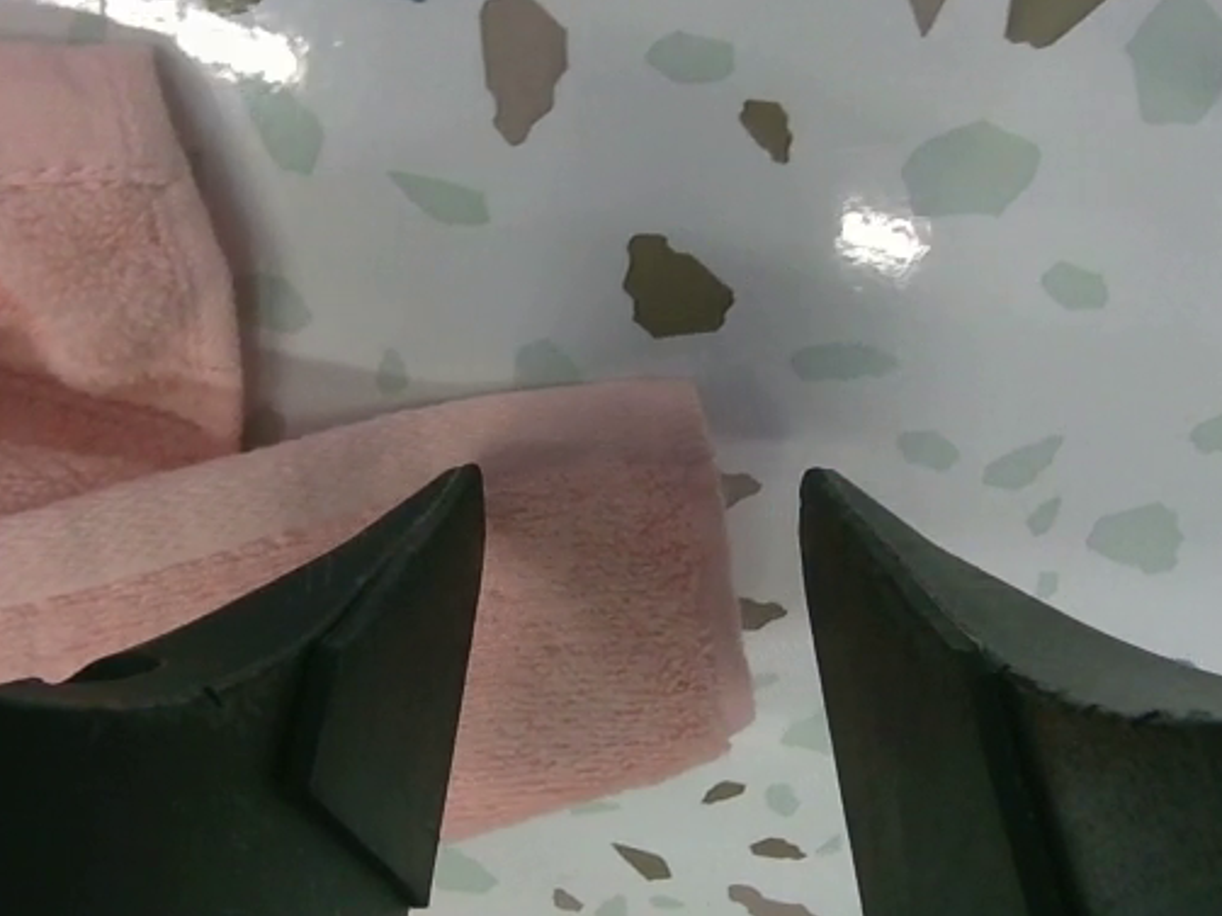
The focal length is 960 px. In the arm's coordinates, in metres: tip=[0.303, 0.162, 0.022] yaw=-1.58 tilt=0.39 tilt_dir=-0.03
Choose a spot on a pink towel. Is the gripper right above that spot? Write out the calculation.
Pink towel: pixel (59, 506)
Where the gripper would land: (639, 480)
Gap right in the image: about -0.087 m
Gap up in the image: about 0.002 m
Image right, in the arm's axes = (cos(yaw), sin(yaw)) = (cos(-1.58), sin(-1.58)) = (-0.009, -1.000)
Image up, in the arm's axes = (-sin(yaw), cos(yaw)) = (1.000, -0.009)
Move = gap right * image right + gap up * image up = -0.087 * (-0.009, -1.000) + 0.002 * (1.000, -0.009) = (0.003, 0.087) m
Target = tip + move = (0.303, 0.162) + (0.003, 0.087) = (0.306, 0.249) m
Distance to move = sqrt(0.003^2 + 0.087^2) = 0.087 m
Lined up (within 0.02 m)? 0.087 >= 0.02, so no
